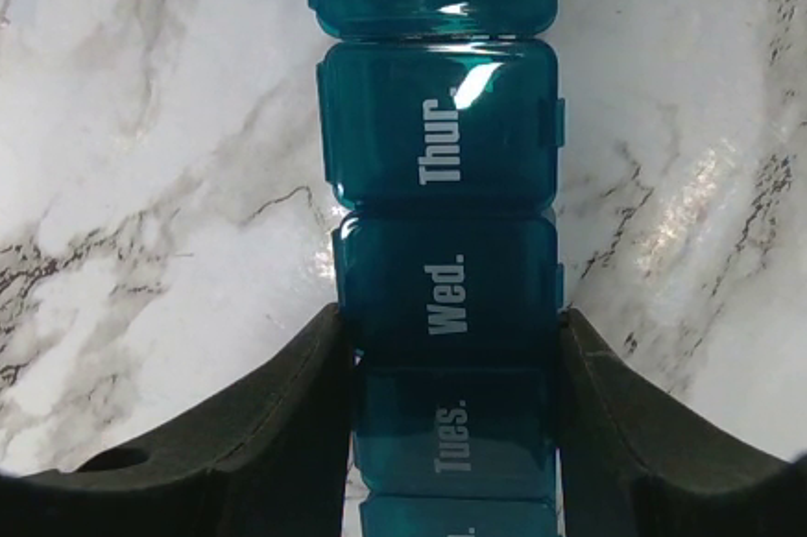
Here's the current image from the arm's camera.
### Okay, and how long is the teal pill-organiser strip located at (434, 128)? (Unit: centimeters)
roughly 4.0 cm

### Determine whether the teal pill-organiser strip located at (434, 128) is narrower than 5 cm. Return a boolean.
true

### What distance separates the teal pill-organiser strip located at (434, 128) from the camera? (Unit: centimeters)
roughly 11.8 cm

